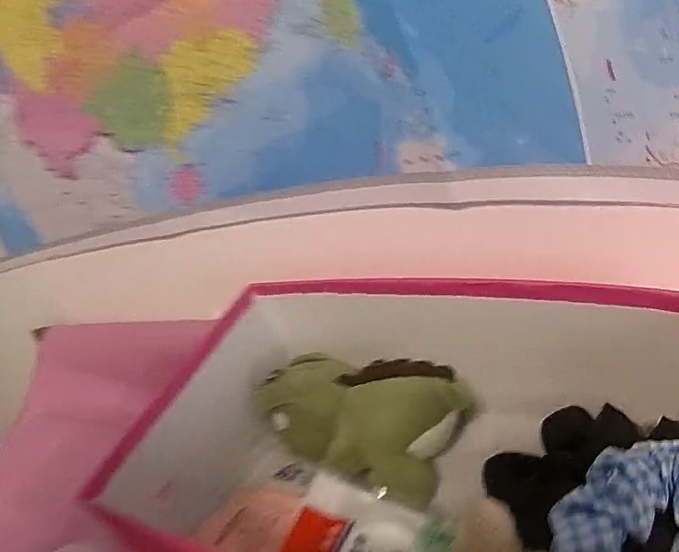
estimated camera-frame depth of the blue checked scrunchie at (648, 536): 6.5 in
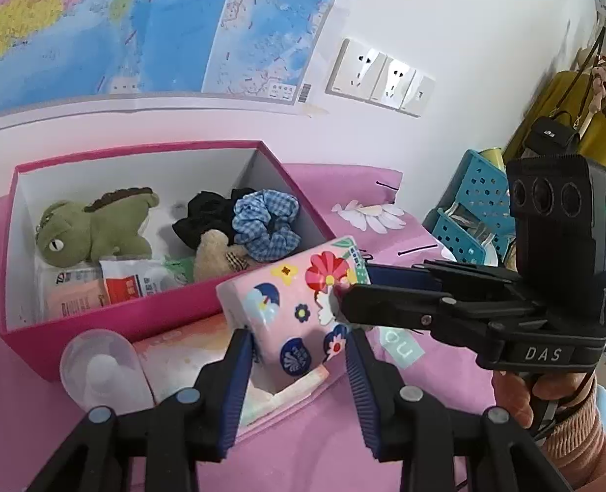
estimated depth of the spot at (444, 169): 29.0 in
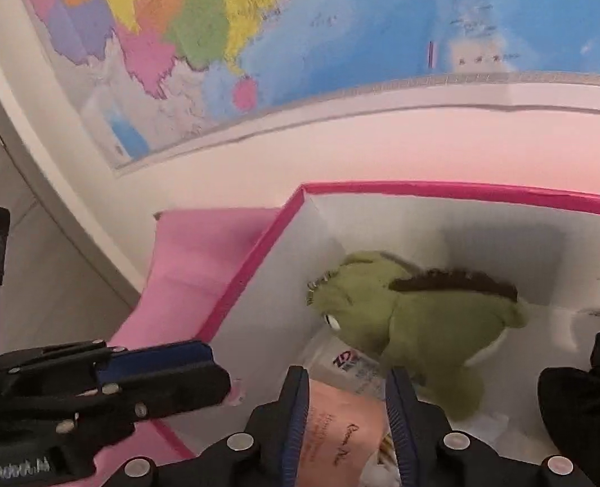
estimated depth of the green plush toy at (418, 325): 6.3 in
